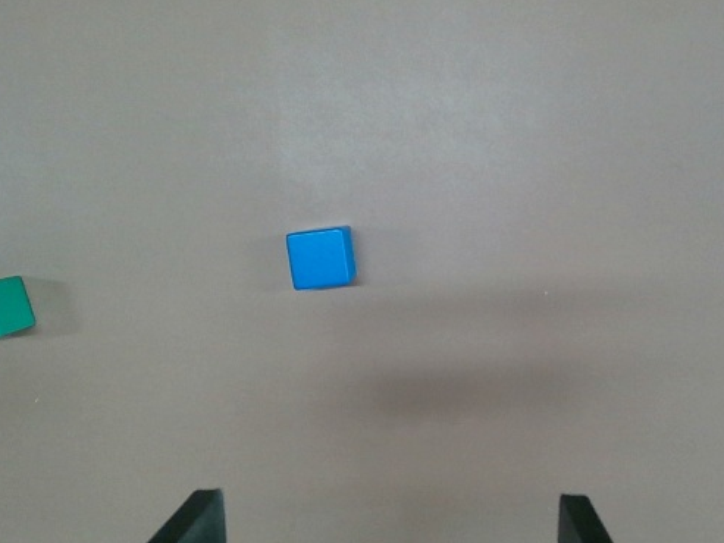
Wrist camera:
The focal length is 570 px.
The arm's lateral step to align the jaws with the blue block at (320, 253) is 85 millimeters to the left.
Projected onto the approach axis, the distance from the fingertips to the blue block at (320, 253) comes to 344 millimeters.
